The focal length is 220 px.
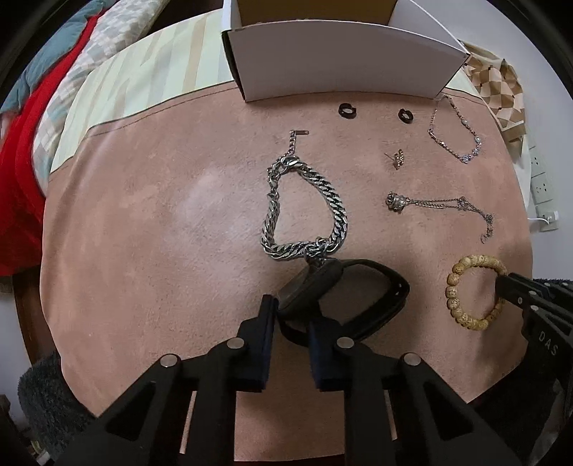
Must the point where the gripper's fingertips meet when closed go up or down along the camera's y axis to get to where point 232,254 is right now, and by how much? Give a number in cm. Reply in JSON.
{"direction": "up", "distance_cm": 2.9}

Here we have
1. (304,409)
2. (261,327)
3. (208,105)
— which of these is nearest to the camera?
(261,327)

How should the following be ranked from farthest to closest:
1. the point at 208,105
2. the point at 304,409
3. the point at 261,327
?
the point at 208,105 > the point at 304,409 > the point at 261,327

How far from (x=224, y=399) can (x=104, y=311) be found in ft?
0.463

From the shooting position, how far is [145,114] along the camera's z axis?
135 mm

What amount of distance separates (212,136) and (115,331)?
16.0 centimetres

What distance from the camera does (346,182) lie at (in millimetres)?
126

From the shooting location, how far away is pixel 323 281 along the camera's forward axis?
0.331 ft

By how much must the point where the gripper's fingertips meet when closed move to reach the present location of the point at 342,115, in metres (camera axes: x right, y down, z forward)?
(0.038, -0.124, 0.000)

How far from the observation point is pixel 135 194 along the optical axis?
0.128 metres

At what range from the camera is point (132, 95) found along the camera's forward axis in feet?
0.439

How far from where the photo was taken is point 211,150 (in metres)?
0.130

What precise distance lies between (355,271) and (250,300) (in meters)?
0.061

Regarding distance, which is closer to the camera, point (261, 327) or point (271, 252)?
point (261, 327)

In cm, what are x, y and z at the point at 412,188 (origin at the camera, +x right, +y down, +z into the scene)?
(8.1, -3.6, 12.4)

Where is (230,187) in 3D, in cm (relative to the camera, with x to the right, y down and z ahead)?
(-3.5, -3.4, 12.7)

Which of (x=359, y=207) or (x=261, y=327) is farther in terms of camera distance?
(x=359, y=207)

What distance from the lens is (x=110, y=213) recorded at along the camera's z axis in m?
0.127

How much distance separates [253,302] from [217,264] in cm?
3.0

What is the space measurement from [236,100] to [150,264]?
131 mm

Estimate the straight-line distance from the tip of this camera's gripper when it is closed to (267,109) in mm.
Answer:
129

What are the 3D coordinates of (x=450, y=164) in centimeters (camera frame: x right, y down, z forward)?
(12.4, -6.0, 12.6)

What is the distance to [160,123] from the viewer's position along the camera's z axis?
0.439 ft

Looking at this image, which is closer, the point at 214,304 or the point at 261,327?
the point at 261,327

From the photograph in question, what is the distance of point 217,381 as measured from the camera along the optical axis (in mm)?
57

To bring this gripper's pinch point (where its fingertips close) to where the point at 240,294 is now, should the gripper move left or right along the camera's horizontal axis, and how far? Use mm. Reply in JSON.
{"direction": "left", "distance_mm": 27}

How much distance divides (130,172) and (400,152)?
0.648 feet
